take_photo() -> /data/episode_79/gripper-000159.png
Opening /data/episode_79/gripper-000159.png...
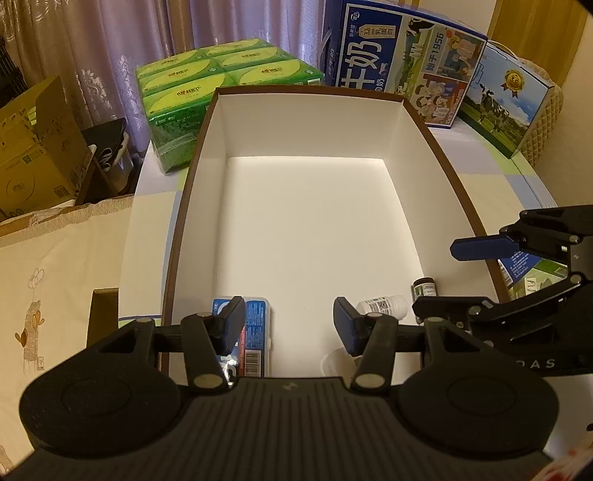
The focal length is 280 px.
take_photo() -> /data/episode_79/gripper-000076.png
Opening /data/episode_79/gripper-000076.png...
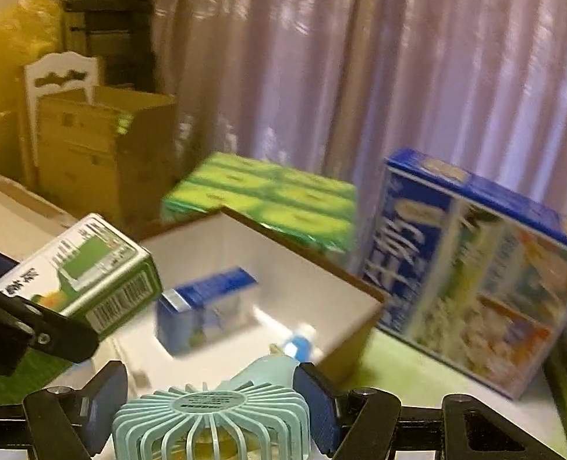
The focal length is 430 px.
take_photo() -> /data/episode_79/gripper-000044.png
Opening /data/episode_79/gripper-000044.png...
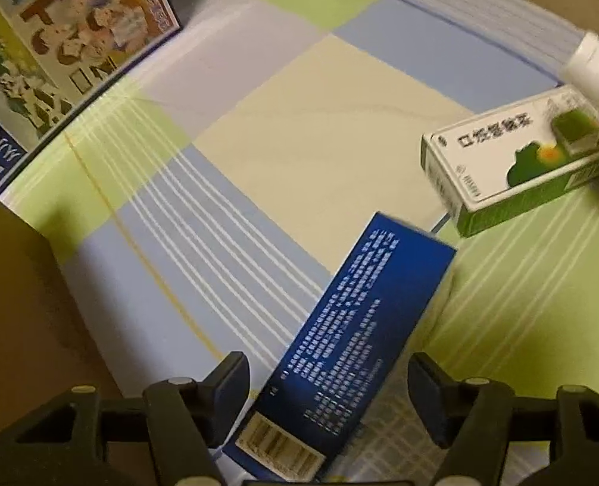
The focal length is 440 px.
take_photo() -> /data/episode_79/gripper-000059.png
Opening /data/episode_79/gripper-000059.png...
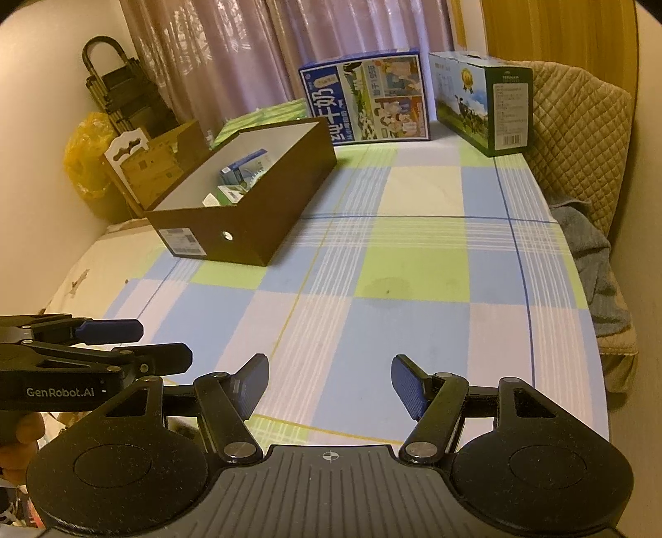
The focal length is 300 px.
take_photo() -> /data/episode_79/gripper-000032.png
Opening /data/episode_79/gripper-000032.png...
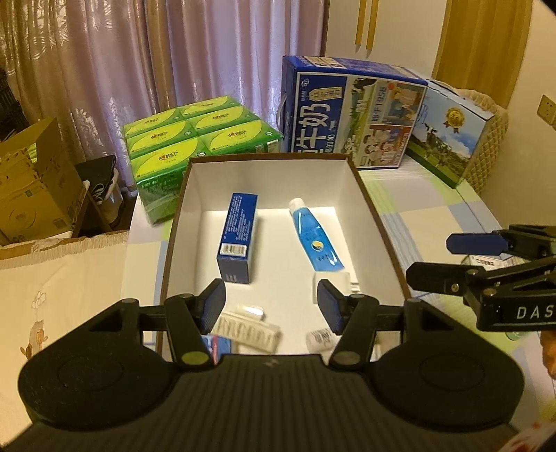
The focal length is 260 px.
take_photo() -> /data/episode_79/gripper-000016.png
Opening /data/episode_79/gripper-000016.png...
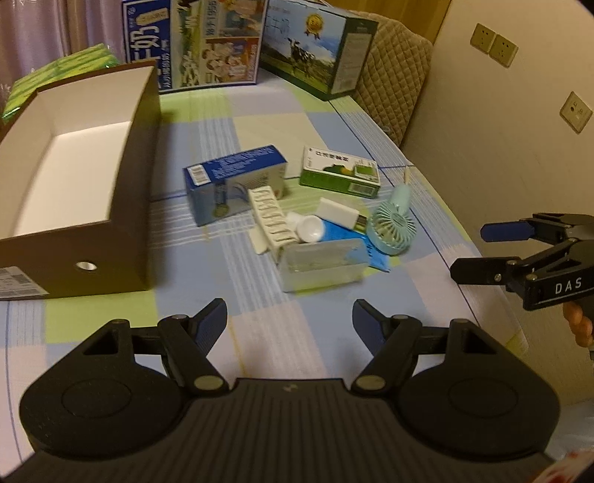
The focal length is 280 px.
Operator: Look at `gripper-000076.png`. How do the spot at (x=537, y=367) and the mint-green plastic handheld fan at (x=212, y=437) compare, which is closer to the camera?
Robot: mint-green plastic handheld fan at (x=212, y=437)
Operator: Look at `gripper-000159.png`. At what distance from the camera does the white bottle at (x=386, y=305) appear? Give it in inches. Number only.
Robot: 10.0
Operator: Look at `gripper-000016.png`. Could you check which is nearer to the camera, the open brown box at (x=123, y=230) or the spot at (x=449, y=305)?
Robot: open brown box at (x=123, y=230)
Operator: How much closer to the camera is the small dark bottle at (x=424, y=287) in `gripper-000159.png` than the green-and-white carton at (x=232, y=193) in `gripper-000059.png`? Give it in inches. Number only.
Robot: 13.1
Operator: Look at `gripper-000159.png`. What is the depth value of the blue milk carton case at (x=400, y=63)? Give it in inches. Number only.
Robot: 14.1
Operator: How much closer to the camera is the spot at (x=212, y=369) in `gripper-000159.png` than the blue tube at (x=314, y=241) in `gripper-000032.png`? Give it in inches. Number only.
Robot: 13.4
